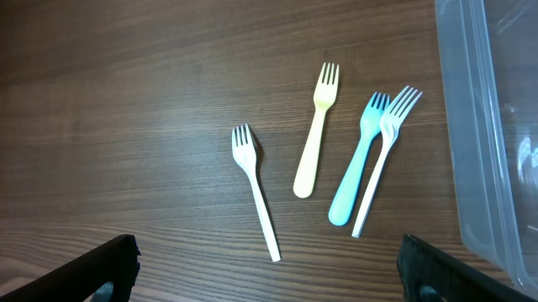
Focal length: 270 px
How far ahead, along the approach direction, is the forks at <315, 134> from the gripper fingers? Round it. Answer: 22 cm
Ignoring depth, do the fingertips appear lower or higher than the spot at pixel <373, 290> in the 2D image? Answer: Higher
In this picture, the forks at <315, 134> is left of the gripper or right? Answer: Right
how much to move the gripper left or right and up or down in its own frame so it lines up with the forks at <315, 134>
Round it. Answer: 5 cm right, then 5 cm down
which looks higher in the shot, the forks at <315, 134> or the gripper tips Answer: The forks at <315, 134>
